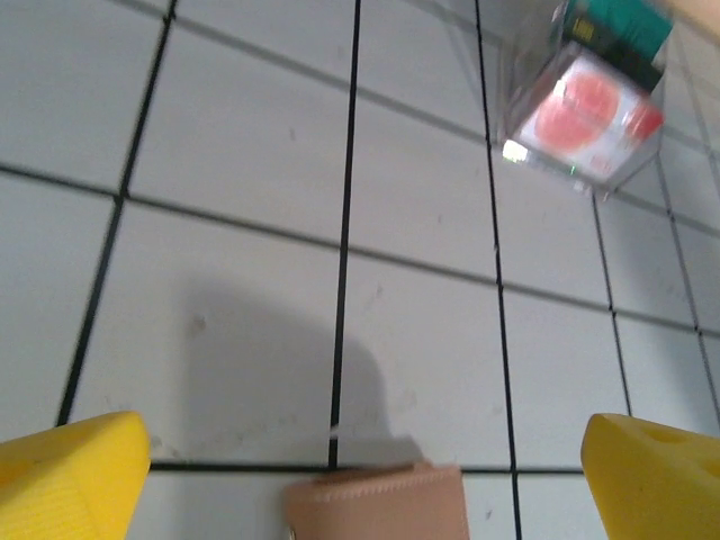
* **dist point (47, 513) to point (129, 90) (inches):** 7.2
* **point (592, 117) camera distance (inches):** 11.4
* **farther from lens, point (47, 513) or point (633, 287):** point (633, 287)
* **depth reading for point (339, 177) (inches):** 9.1
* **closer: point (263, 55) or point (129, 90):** point (129, 90)
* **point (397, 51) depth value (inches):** 11.1
